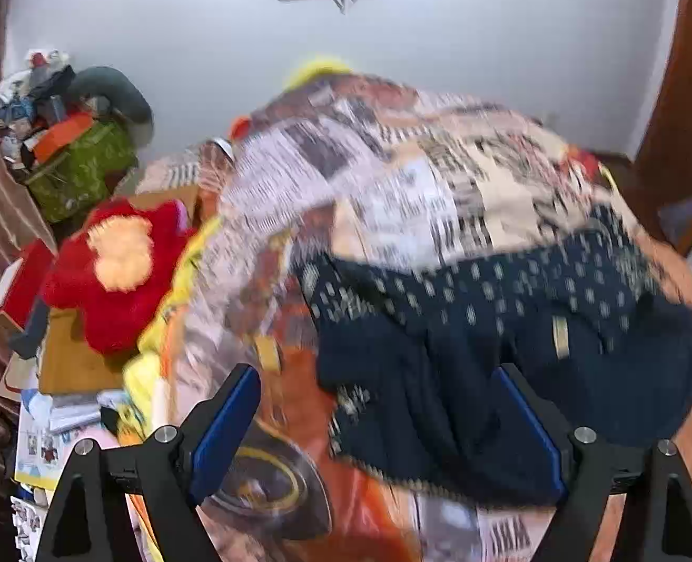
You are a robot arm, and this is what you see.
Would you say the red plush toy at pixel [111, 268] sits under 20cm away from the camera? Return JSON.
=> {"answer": false}
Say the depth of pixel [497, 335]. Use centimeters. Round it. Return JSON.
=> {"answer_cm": 28}
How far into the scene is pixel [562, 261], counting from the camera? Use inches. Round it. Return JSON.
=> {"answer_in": 13}
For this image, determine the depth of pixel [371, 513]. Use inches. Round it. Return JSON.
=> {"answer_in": 10}
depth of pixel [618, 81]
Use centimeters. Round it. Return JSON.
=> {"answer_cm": 117}
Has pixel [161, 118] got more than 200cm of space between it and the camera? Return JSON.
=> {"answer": false}
